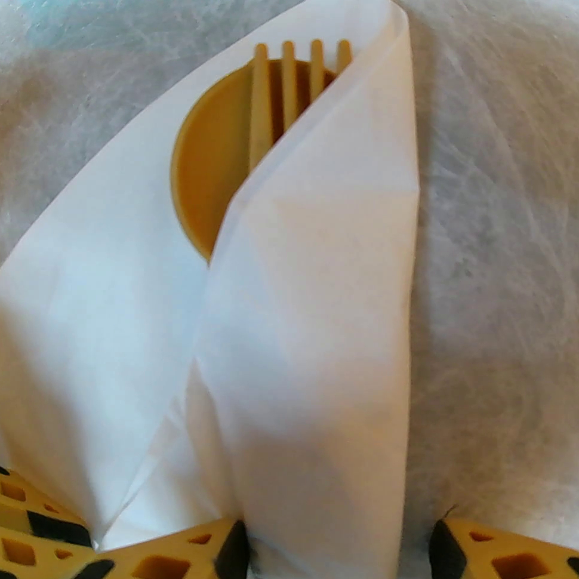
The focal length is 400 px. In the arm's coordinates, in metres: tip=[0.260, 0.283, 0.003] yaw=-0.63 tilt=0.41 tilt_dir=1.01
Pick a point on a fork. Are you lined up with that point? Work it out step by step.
Fork: at (301, 70)
Spot straight below the gripper: (339, 526)
Error right in the image ≈ -0.006 m
Error up in the image ≈ 0.105 m
Image right, in the arm's axes = (cos(yaw), sin(yaw)) = (cos(-0.63), sin(-0.63)) = (0.808, -0.589)
Image up, in the arm's axes = (-sin(yaw), cos(yaw)) = (0.589, 0.808)
Move = error right × image right + error up × image up = -0.006 × (0.808, -0.589) + 0.105 × (0.589, 0.808) = (0.057, 0.088) m
New position = tip + move = (0.260, 0.283) + (0.057, 0.088) = (0.317, 0.371) m
Length of the move = √(0.057² + 0.088²) = 0.105 m
Lined up (within 0.02 m)? 0.105 ≥ 0.02, so no
